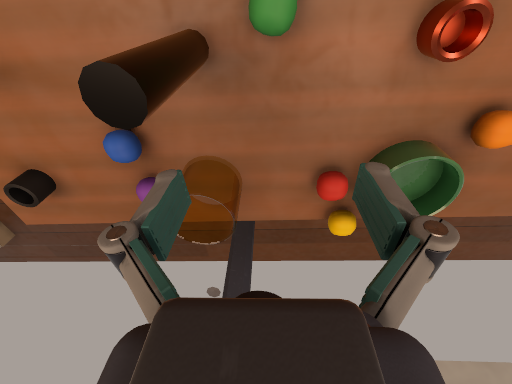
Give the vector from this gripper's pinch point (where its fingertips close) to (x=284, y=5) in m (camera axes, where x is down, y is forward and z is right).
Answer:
(-0.118, 0.020, 0.011)

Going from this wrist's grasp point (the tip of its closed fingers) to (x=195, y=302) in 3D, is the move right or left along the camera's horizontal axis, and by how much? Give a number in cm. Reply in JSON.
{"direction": "left", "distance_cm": 1.7}

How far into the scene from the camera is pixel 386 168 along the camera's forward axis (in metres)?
0.12

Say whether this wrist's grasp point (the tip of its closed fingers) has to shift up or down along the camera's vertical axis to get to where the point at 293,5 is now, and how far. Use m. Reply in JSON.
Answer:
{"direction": "up", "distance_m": 0.121}

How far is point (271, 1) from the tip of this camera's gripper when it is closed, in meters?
0.12

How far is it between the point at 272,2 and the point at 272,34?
19mm

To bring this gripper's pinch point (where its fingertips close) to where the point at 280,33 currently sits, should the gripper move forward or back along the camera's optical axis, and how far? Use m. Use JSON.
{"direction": "forward", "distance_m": 0.035}

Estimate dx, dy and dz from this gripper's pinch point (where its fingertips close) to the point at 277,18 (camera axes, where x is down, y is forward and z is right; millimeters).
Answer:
(-113, 24, 7)

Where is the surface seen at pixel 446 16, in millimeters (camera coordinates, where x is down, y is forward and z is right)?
(-119, 160, 130)

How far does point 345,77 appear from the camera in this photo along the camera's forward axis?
20.8cm

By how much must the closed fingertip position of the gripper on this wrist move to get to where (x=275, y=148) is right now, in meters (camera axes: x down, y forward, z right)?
(-0.042, 0.119, 0.014)

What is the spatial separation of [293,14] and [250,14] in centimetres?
3.0

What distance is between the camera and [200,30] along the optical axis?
0.19 metres

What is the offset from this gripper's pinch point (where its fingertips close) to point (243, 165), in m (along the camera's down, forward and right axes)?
(-0.025, 0.135, -0.022)

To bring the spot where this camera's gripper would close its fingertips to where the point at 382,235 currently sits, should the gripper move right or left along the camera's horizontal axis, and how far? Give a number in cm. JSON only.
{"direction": "right", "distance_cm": 4.8}

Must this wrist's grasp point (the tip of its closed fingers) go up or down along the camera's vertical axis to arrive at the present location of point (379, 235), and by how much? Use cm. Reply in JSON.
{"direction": "down", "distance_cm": 2.4}

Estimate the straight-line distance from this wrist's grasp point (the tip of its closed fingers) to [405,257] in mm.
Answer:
76

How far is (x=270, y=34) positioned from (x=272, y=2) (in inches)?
0.77

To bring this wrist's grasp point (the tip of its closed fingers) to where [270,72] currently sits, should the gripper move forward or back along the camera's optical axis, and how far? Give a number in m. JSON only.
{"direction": "forward", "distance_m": 0.072}

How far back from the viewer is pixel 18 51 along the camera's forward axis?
0.21 metres
